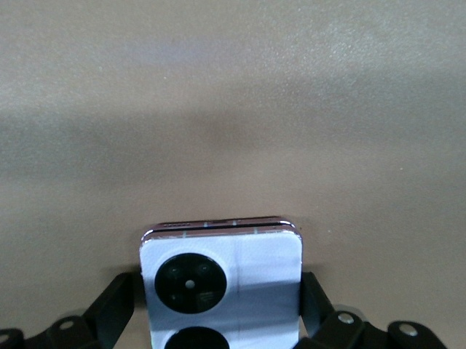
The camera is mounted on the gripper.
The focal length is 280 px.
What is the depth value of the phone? 12.5 cm
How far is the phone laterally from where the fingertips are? 0.5 cm right
